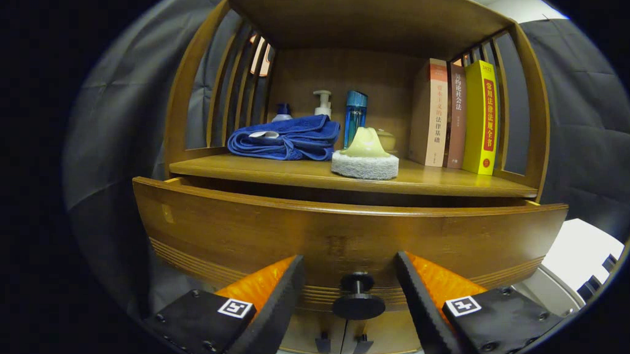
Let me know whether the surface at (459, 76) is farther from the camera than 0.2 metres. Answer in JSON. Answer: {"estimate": true}
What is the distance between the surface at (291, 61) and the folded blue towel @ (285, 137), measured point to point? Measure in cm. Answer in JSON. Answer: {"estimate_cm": 41.2}
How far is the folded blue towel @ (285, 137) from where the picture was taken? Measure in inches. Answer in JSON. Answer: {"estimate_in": 12.1}
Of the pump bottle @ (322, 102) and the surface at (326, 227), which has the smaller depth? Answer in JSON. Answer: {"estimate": "surface at (326, 227)"}
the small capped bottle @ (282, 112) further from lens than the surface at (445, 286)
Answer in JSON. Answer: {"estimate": true}
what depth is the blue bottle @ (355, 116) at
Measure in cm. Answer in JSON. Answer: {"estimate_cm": 48.4}
